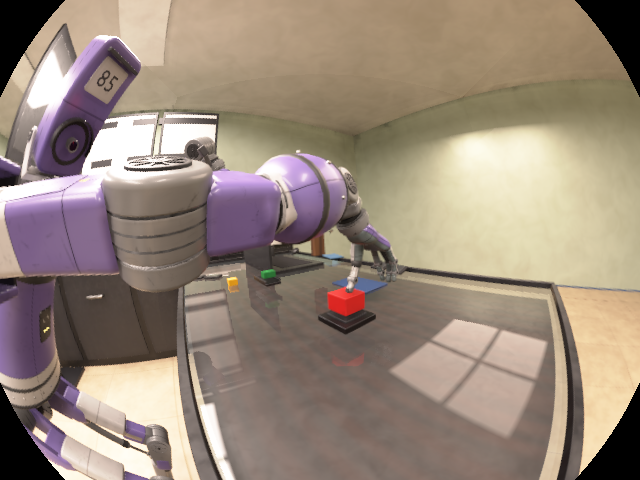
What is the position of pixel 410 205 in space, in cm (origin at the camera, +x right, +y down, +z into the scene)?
(181.6, -69.2, 393.3)

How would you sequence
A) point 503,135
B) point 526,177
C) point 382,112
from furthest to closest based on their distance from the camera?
point 382,112 → point 503,135 → point 526,177

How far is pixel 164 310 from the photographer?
1323 mm

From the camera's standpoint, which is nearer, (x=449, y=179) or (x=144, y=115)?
(x=144, y=115)

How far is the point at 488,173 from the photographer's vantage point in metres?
2.563

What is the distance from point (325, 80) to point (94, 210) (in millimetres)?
3437

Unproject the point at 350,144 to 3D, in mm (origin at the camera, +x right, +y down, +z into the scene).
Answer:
(763, -2389, 4876)

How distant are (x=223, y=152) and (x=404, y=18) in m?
3.310

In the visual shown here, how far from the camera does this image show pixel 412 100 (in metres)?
3.005

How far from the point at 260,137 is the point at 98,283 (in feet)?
11.370

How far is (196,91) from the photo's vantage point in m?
2.250

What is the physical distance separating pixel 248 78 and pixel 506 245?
15.340 feet

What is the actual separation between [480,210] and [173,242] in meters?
3.880

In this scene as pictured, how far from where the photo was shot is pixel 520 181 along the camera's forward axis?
2.123m

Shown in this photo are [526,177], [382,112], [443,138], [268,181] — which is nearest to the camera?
[268,181]

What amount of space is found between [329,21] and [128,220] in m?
2.626

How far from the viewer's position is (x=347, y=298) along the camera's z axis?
0.392 metres

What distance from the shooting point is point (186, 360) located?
0.915ft

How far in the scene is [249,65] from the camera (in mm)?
1991

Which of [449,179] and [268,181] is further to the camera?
[449,179]

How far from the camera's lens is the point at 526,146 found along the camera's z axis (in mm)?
1901

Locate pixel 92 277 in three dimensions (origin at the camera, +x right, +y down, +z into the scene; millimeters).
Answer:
(-1779, 293, 934)

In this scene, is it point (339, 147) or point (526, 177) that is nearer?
point (526, 177)
